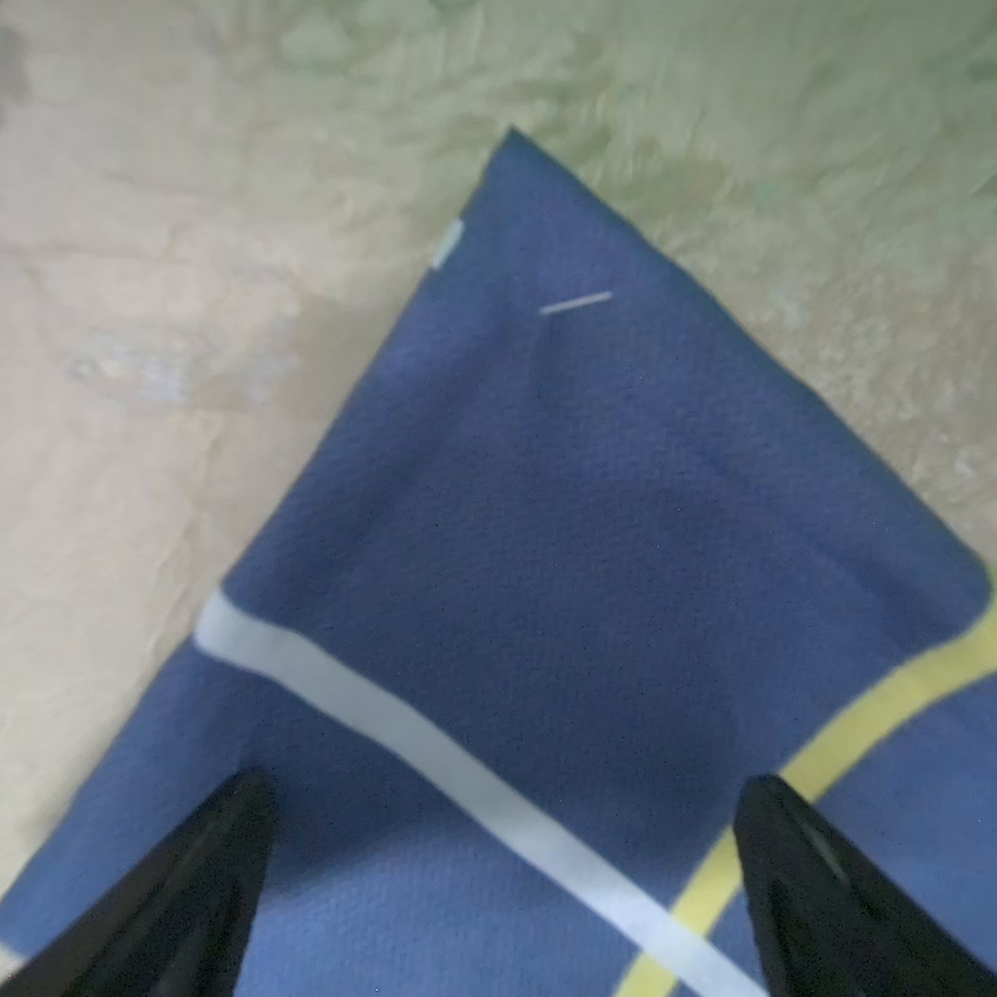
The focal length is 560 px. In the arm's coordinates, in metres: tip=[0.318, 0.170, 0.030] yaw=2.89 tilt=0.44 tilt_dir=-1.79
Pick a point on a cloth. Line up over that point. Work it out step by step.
Cloth: at (587, 590)
Spot straight below the gripper: (507, 777)
Error right in the image ≈ 0.015 m
Error up in the image ≈ 0.034 m
Image right, in the arm's axes = (cos(yaw), sin(yaw)) = (cos(2.89), sin(2.89)) = (-0.969, 0.249)
Image up, in the arm's axes = (-sin(yaw), cos(yaw)) = (-0.249, -0.969)
Move = error right * image right + error up * image up = 0.015 * (-0.969, 0.249) + 0.034 * (-0.249, -0.969) = (-0.023, -0.029) m
Goal = tip + move = (0.318, 0.170) + (-0.023, -0.029) = (0.295, 0.141) m
Distance to move = sqrt((-0.023)^2 + (-0.029)^2) = 0.037 m
Already lined up (within 0.02 m)? 0.037 >= 0.02, so no
